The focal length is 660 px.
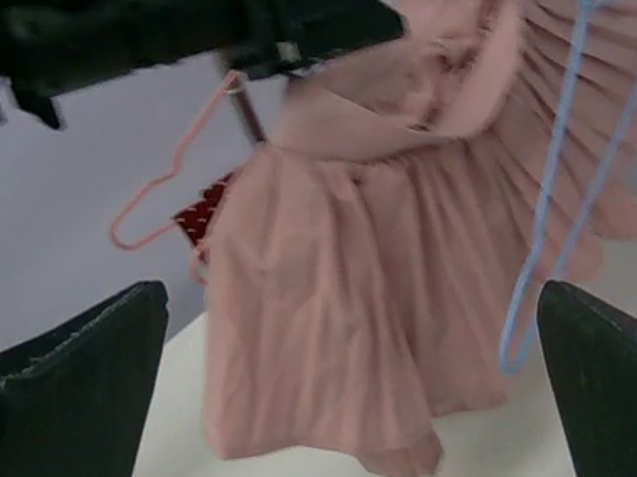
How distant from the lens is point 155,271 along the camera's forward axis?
950 millimetres

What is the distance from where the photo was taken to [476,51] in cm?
41.8

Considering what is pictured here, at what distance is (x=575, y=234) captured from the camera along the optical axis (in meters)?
0.483

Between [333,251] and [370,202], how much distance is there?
4.0 centimetres

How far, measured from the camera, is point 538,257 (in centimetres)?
48.3

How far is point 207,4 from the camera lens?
0.312 m

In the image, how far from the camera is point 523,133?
18.04 inches

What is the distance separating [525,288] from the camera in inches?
18.40

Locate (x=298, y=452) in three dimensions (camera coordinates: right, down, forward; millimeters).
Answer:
(-22, 237, 743)

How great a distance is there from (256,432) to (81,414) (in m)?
0.299

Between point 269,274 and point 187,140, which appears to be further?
point 187,140

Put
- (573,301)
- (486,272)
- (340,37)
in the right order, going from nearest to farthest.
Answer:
1. (573,301)
2. (340,37)
3. (486,272)

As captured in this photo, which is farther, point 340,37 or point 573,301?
point 340,37

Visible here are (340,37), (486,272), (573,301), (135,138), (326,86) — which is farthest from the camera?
(135,138)

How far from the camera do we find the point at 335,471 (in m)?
0.710

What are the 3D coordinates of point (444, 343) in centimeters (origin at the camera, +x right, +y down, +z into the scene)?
(8.9, 7.4, 46.3)

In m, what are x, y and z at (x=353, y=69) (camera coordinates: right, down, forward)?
(0.022, -0.103, 0.397)

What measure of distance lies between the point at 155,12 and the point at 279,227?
0.132 meters

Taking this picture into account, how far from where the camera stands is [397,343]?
1.348ft

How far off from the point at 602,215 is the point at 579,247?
39mm

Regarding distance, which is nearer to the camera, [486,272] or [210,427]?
[210,427]

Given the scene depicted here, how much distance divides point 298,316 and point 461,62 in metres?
0.194

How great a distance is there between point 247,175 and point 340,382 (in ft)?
0.437
